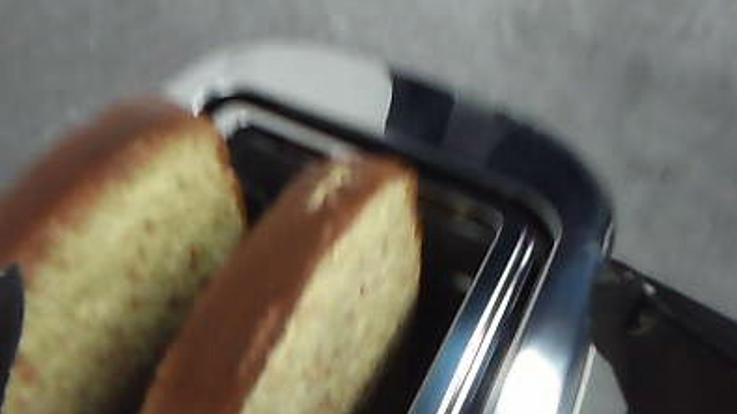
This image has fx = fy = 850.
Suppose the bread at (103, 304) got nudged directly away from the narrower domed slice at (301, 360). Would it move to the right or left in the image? left
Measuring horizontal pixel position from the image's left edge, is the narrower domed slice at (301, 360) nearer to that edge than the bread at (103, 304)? no
